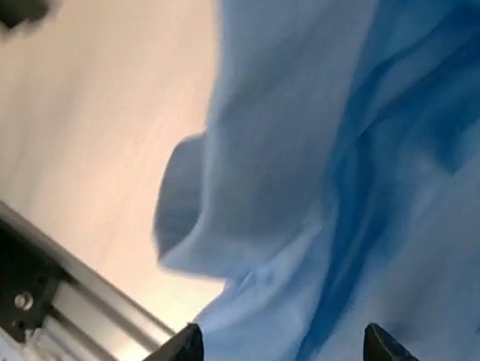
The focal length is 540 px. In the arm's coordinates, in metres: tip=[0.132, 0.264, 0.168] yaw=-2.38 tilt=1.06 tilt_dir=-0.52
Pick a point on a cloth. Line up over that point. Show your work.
Cloth: at (464, 120)
Spot straight below the gripper: (418, 330)
Gap right in the picture ≈ 0.035 m
Gap up in the picture ≈ 0.096 m
Picture right, in the arm's axes = (cos(yaw), sin(yaw)) = (cos(-2.38), sin(-2.38)) = (-0.724, -0.690)
Picture up, in the arm's axes = (-sin(yaw), cos(yaw)) = (0.690, -0.724)
Move = gap right × picture right + gap up × picture up = 0.035 × (-0.724, -0.690) + 0.096 × (0.690, -0.724) = (0.041, -0.094) m
Goal = tip + move = (0.132, 0.264) + (0.041, -0.094) = (0.173, 0.170) m
Length of the move = √(0.041² + (-0.094)²) = 0.103 m
Lined up before the move (within 0.02 m)? 0.103 ≥ 0.02, so no
